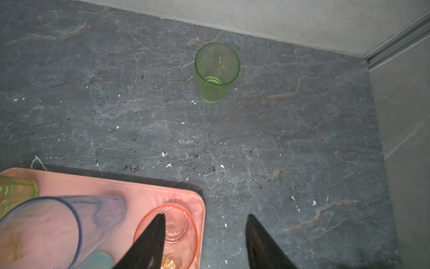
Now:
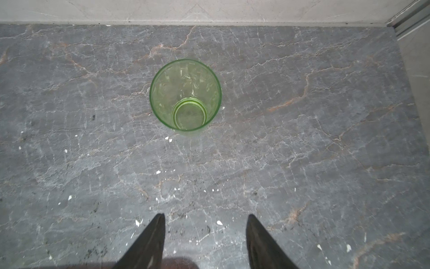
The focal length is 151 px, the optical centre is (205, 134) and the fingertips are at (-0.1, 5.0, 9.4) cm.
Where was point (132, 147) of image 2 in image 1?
[167, 102]
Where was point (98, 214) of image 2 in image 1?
[136, 142]
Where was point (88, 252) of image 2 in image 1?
[125, 167]
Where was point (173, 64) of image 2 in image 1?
[212, 45]
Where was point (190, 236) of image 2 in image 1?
[200, 171]
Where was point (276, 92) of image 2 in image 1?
[275, 86]
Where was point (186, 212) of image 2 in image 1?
[199, 154]
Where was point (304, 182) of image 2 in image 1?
[287, 151]
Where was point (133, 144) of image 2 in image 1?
[168, 100]
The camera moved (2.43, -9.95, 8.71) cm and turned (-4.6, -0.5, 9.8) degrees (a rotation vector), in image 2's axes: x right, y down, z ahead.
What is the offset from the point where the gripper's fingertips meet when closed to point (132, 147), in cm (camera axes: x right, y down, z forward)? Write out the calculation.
Match in image 1: (167, 102)
Lens distortion: small, but non-square pixels can throw off triangulation
Estimated depth ≈ 25.0 cm
Right of the camera ≈ -12.1 cm
Down from the camera ≈ 2.0 cm
Offset = (right, down, depth) - fingertips = (-12.1, 2.0, 25.0) - (-0.1, 5.0, 9.4) = (-12.0, -3.0, 15.6) cm
Between the fingers? no
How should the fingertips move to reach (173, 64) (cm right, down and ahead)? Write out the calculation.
Match in image 1: (212, 45)
Lens distortion: small, but non-square pixels can throw off triangulation
Estimated depth ≈ 18.2 cm
Right of the camera ≈ -3.9 cm
Down from the camera ≈ -7.9 cm
Offset = (right, down, depth) - fingertips = (-3.9, -7.9, 18.2) - (-0.1, 5.0, 9.4) = (-3.8, -12.9, 8.8) cm
Between the fingers? no
